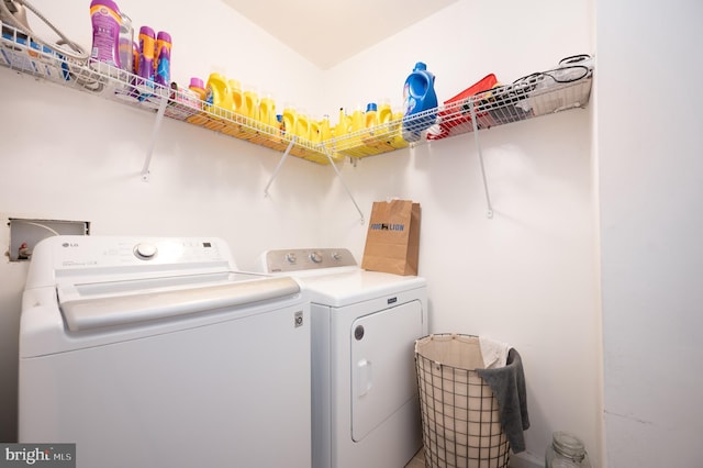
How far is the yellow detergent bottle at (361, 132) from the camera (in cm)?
183.0
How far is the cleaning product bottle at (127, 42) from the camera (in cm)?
116.5
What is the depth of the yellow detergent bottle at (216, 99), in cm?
146.3
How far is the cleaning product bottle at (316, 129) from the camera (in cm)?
198.0
